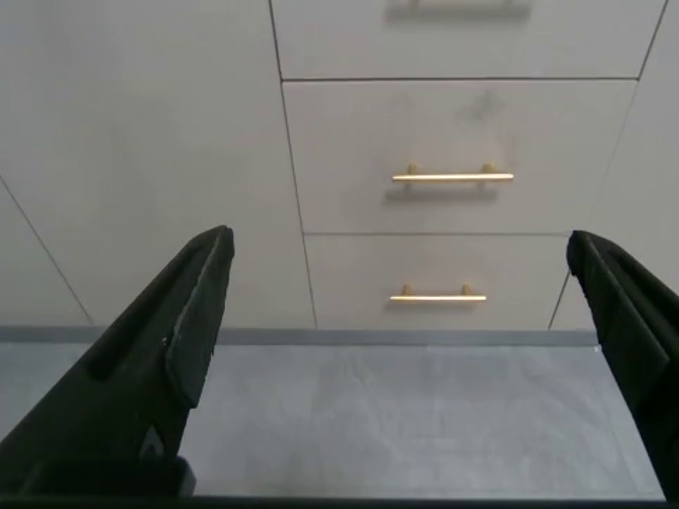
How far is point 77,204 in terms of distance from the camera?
704 millimetres

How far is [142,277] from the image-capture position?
808 mm

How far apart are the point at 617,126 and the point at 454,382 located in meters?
0.48

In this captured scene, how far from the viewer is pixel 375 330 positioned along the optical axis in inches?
35.01

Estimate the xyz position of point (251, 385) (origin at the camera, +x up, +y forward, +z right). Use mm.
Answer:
(-232, 831, -155)

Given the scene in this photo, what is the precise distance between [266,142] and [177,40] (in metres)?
0.15

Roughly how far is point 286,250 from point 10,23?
0.43 meters

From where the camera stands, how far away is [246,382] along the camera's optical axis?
0.84 metres

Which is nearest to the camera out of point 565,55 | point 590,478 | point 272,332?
point 565,55

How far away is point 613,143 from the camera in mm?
587

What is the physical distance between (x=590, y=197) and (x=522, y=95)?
0.20 m

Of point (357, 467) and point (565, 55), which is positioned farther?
point (357, 467)

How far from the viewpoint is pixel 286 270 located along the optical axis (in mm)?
779

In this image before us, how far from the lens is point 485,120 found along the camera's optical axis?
57.3 cm

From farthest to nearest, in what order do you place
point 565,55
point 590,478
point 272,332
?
point 272,332
point 590,478
point 565,55

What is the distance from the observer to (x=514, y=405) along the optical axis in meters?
0.76

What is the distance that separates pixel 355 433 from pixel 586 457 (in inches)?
14.40

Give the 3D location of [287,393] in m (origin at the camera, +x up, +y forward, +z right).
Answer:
(-0.243, 0.813, -0.088)

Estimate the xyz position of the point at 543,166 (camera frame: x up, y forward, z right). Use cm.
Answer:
(12.1, 61.4, 28.0)

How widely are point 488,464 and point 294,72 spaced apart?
62.6 centimetres

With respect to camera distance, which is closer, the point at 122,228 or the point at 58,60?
the point at 58,60

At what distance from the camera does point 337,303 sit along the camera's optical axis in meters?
0.83

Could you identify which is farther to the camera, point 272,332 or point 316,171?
point 272,332
